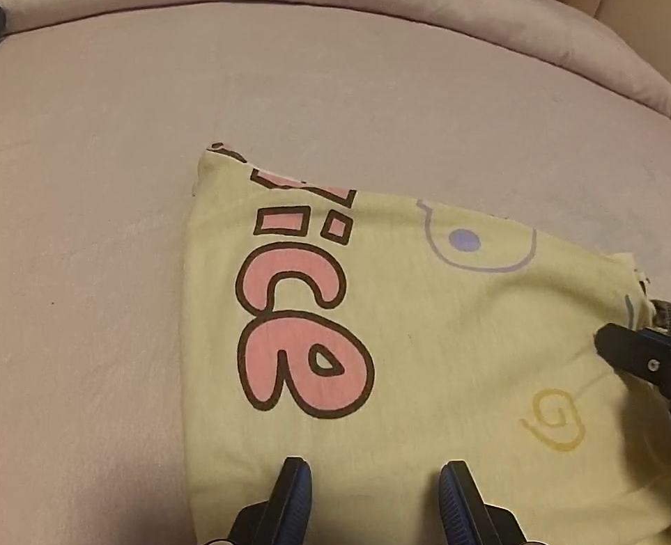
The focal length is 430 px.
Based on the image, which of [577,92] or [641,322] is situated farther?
[577,92]

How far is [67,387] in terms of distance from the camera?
0.123 meters

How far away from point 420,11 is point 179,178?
0.489 metres

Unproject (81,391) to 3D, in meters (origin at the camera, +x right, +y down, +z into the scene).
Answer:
(-0.087, 0.035, 0.124)

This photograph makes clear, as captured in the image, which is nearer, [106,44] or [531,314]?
[531,314]

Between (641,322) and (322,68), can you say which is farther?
(322,68)

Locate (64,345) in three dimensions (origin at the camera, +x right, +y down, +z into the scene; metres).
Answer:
(-0.100, 0.021, 0.134)

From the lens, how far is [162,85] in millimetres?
293

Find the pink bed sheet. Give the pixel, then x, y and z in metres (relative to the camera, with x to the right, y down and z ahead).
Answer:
(26,338), at (-0.118, 0.018, 0.133)

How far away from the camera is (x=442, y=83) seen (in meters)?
0.376

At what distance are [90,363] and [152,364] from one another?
2.4 cm

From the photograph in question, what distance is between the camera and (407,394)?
0.447ft

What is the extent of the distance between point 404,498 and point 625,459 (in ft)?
0.331

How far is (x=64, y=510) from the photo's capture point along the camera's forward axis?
97mm

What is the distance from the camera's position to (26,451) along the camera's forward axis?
0.105 metres

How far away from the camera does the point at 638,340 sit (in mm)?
150

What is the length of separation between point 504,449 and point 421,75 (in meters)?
0.356

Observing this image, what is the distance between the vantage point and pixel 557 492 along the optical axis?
119 millimetres
